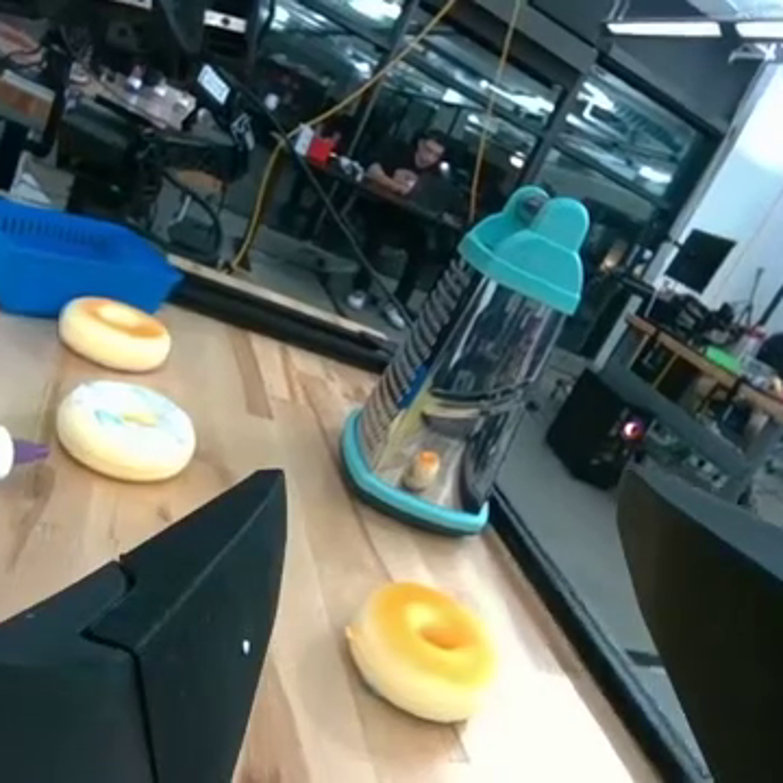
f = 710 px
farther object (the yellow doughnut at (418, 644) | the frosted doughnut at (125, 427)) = frosted doughnut
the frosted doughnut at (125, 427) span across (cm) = 7.7
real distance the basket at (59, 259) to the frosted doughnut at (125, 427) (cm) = 19.6
